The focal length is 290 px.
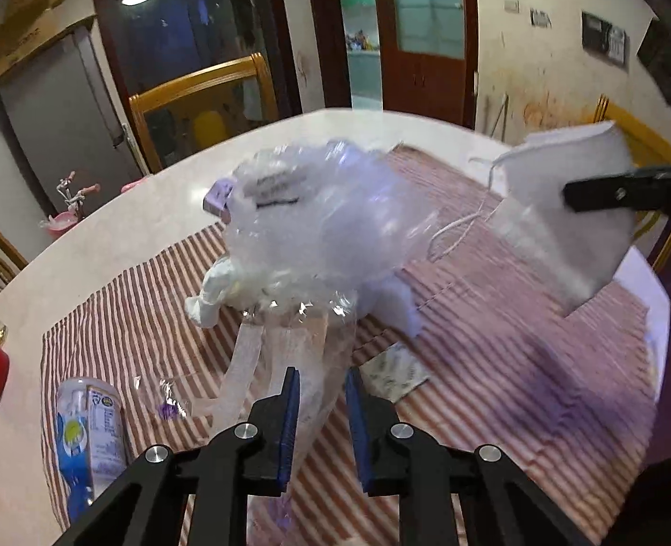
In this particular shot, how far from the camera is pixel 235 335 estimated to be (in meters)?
0.215

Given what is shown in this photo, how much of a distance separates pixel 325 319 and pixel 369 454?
0.316 feet

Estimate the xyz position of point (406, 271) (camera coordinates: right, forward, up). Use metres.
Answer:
(0.062, 0.249, 0.002)

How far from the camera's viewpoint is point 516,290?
224 millimetres

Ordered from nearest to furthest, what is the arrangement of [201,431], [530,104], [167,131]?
[201,431], [167,131], [530,104]

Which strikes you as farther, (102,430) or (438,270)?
(438,270)

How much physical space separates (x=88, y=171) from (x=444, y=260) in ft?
5.645

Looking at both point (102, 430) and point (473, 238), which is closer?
point (102, 430)

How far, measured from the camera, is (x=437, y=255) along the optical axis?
0.260 m

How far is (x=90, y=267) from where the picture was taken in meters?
0.310

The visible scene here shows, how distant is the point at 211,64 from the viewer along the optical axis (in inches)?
74.75

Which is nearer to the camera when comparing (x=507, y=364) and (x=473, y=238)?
(x=507, y=364)

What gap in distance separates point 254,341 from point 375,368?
0.081 meters

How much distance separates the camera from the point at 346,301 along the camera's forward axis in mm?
162

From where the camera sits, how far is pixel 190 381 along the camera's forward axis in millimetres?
188

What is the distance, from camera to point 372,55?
319.5 centimetres

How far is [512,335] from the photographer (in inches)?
7.64

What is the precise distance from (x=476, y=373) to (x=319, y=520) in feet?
0.455

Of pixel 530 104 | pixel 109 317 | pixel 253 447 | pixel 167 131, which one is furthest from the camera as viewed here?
pixel 530 104

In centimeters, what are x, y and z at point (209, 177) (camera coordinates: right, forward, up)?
(-20.6, 43.8, 16.3)

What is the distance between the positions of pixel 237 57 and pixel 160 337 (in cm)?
280.8

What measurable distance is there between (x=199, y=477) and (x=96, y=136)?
1.736m

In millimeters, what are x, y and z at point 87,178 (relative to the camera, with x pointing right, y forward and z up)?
(-1311, 1089, 555)
